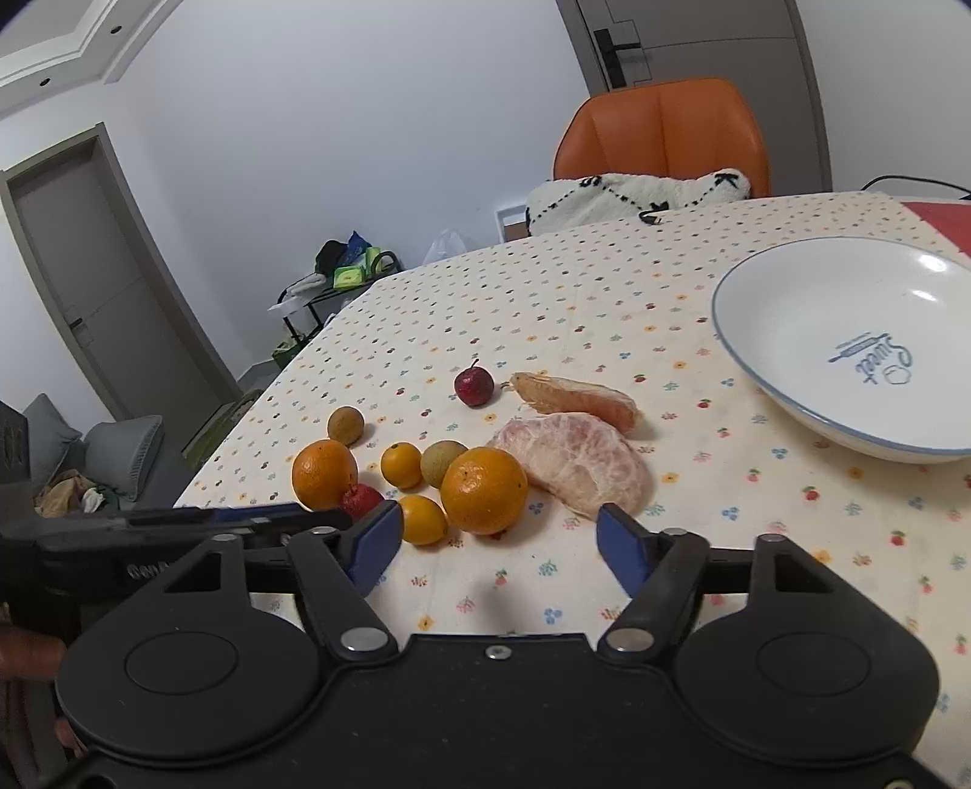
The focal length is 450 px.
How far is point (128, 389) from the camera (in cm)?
187.5
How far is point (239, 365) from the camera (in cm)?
262.8
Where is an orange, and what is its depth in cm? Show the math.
Pixel: (483, 491)
Edges: (469, 532), (499, 450)
Size in the image = √((499 − 469)² + (532 − 450)²) = 87 px
Actual size ≈ 3.9 cm
Distance from the camera = focal length × actual size / size in the image = 450 × 3.9 / 87 = 20.2 cm
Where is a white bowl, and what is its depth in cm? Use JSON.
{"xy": [854, 332], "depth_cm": 21.0}
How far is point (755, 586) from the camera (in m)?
0.066
